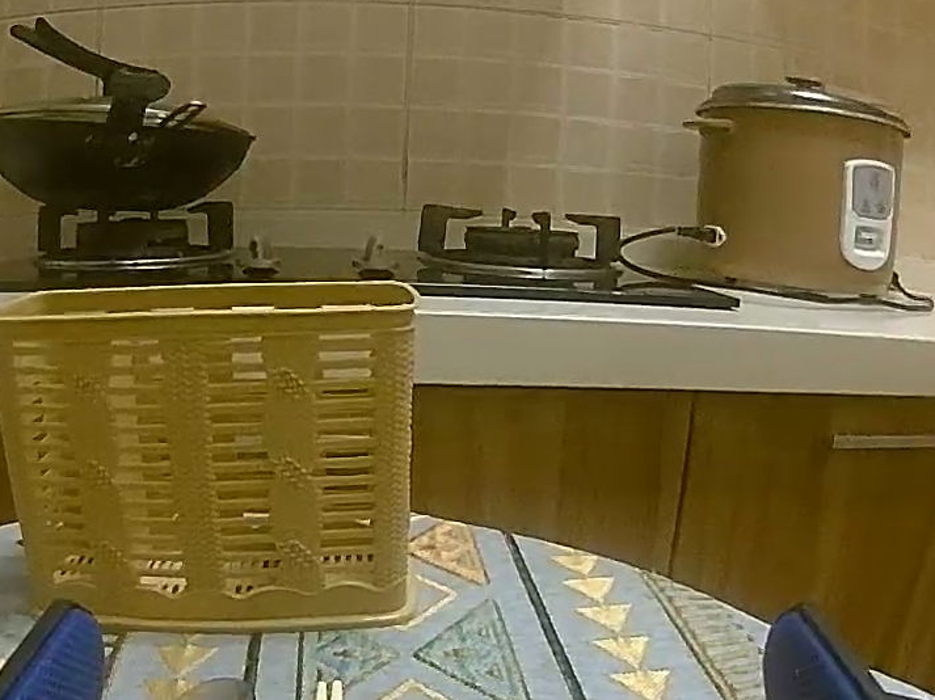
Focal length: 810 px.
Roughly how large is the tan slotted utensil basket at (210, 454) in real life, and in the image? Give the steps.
Actual size ≈ 16.7 cm
Edges: (201, 284), (212, 633)
Size in the image = √((212 − 201)² + (633 − 284)²) = 349 px
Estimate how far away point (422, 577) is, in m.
0.409
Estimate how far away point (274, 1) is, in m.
1.032
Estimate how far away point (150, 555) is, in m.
0.338
